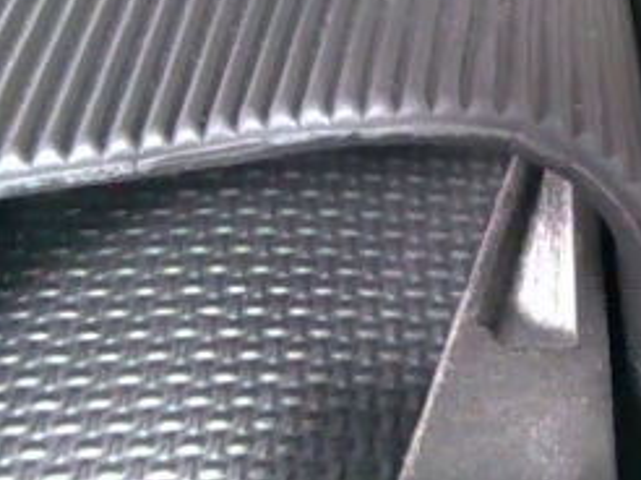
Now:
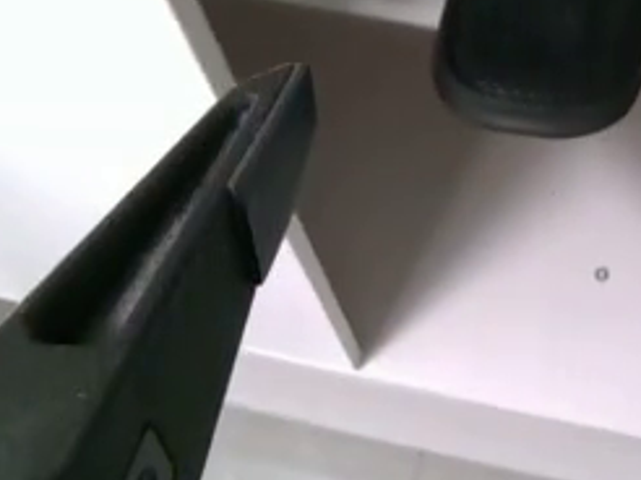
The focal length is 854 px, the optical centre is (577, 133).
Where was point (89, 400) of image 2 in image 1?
on the gripper
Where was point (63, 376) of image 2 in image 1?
on the gripper
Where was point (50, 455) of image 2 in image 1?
on the gripper
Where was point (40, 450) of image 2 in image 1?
on the gripper
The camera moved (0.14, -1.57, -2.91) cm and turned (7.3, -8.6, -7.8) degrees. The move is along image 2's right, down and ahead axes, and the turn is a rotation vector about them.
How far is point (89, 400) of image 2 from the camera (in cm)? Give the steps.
Same point in image 1: it moves with the camera, so can't triangulate
Depth by eye ≈ 7.0 cm
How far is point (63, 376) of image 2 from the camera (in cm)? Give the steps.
Same point in image 1: it moves with the camera, so can't triangulate
Depth by eye ≈ 7.2 cm
